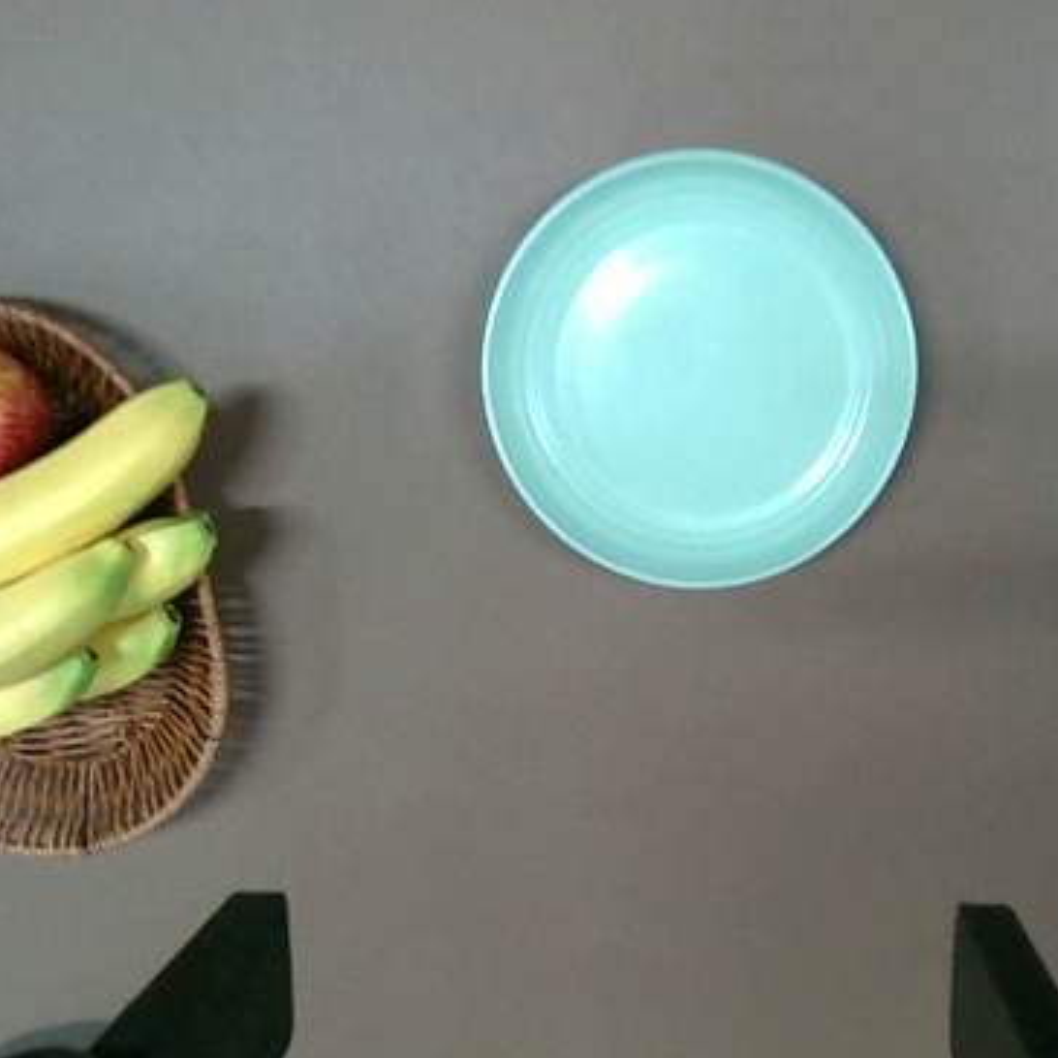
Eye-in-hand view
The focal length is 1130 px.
(1) To slide the plate near 701,347 toward the centre of the photo, which side of it should you push on, left or right?
Solution: Right.
(2) Sliding the camera sideways to get the plate near 701,347 out of the shot quickest, which way should it move, right or left?
Solution: Left.
